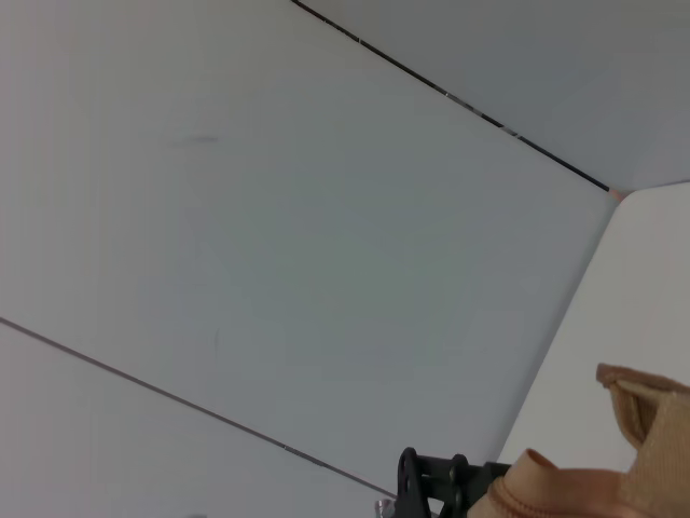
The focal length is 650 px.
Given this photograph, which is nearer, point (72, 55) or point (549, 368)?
point (72, 55)

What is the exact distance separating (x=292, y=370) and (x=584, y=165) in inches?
14.69

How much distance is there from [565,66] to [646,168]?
6.32 inches

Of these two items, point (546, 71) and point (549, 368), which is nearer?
point (546, 71)

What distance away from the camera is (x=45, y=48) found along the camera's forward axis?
23.87 inches

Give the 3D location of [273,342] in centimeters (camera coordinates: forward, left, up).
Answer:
(65.0, 7.9, -8.2)

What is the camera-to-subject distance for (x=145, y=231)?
2.051 ft

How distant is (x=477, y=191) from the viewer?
69.3cm

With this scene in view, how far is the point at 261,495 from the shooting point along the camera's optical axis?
64.8 cm

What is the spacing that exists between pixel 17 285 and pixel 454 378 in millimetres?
435

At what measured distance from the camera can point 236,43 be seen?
25.22 inches

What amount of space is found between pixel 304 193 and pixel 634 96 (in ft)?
1.02

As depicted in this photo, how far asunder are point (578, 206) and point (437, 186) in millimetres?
162

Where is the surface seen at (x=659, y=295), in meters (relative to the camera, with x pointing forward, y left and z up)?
(0.581, -0.271, -0.031)

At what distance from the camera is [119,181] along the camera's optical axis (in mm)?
620

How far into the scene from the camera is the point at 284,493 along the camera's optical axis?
0.65 meters

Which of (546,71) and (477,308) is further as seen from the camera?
(477,308)

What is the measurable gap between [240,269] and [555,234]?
0.34 meters

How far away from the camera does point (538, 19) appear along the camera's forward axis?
0.51 meters

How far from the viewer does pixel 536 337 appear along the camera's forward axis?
2.329ft

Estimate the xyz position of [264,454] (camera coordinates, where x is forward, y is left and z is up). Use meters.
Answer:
(0.649, 0.087, -0.192)
